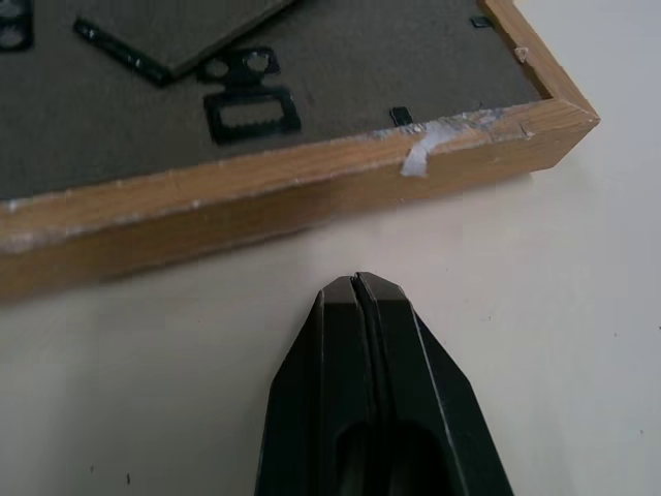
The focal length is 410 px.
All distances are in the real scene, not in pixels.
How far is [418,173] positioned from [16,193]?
0.093 meters

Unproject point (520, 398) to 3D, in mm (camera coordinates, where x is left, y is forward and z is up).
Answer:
(-49, 102, -38)

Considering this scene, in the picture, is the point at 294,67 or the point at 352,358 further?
the point at 294,67

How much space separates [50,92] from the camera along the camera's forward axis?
95mm

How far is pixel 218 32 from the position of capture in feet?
0.359

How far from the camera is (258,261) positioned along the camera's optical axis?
10.6 cm

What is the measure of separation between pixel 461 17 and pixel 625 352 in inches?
4.50

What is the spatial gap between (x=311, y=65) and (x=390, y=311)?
75 millimetres

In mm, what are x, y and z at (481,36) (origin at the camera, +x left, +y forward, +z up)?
(-51, 133, 69)

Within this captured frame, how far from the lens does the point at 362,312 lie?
7.5 centimetres

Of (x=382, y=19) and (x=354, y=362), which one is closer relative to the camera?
(x=354, y=362)

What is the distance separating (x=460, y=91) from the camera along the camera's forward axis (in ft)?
0.381

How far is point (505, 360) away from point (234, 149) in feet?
0.284

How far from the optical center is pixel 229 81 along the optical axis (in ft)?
0.346

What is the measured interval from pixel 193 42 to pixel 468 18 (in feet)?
0.294

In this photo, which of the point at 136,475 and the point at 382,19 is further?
the point at 382,19

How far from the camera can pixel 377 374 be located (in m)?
0.064

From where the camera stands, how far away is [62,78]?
3.84 inches

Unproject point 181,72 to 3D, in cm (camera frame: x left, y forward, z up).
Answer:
(3.7, 10.4, 4.5)

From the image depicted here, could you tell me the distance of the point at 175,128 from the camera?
0.095 metres

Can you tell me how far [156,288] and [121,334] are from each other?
13mm
